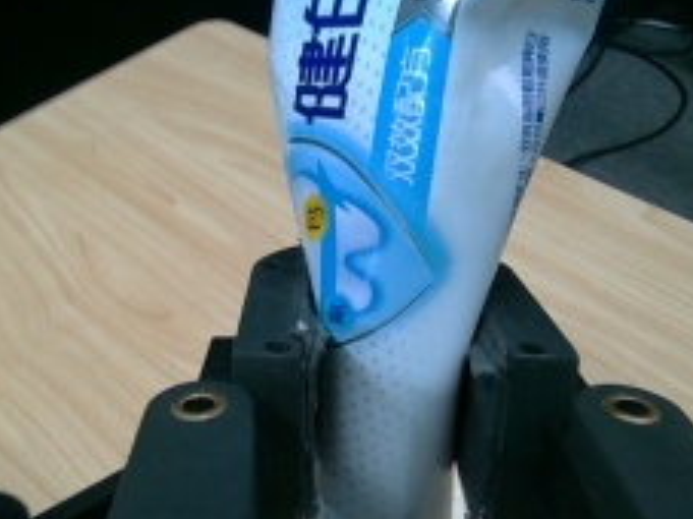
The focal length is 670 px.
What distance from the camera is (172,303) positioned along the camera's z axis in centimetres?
35.2

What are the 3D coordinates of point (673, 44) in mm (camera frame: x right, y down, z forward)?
(814, -537, 1696)

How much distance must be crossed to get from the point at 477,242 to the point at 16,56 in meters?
0.698

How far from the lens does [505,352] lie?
3.01 inches

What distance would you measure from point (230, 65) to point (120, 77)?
0.086 meters

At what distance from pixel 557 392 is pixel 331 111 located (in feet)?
0.133

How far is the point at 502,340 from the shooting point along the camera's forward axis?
79mm

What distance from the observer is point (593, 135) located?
147.0 cm

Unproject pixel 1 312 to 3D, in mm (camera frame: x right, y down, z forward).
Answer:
(-188, 29, 354)

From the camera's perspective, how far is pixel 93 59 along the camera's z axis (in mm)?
723

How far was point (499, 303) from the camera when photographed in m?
0.088

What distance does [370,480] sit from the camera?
84 mm

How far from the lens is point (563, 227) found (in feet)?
1.231

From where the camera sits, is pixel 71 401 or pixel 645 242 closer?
pixel 71 401

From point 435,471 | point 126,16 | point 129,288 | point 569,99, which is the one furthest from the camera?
point 569,99

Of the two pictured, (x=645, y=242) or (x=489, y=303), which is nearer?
(x=489, y=303)

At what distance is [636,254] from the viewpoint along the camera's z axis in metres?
0.358

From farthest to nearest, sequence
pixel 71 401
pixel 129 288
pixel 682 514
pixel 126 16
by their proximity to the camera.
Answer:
pixel 126 16 > pixel 129 288 > pixel 71 401 > pixel 682 514

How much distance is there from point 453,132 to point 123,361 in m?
0.291

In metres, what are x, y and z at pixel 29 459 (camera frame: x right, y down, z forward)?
(-0.145, 0.092, 0.295)

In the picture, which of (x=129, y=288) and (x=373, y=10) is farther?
(x=129, y=288)

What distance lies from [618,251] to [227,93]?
291 millimetres

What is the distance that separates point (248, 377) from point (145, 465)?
17 millimetres
